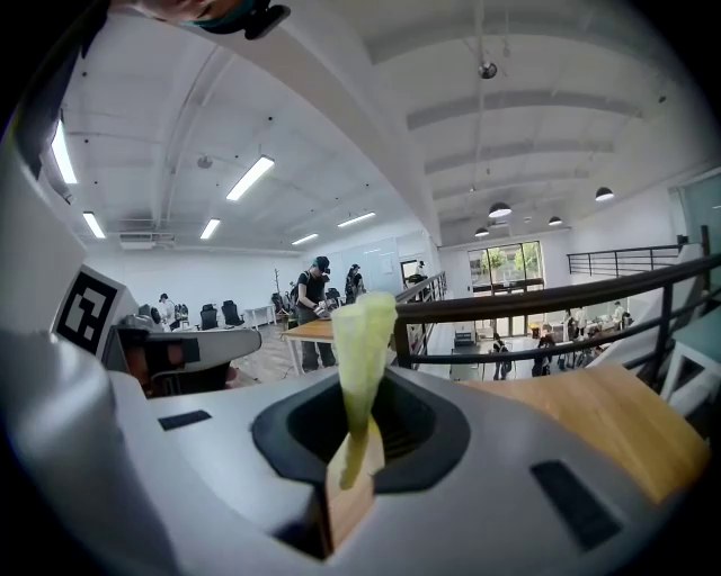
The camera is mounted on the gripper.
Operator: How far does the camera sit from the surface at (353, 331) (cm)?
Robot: 7.5 cm
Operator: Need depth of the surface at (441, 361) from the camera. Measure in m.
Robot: 0.624 m
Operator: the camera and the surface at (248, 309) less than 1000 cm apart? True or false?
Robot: true
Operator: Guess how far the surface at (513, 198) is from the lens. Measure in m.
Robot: 3.930 m
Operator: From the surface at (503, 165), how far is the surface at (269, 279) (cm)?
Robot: 756.7 cm
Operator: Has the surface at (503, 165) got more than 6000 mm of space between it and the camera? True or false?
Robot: false
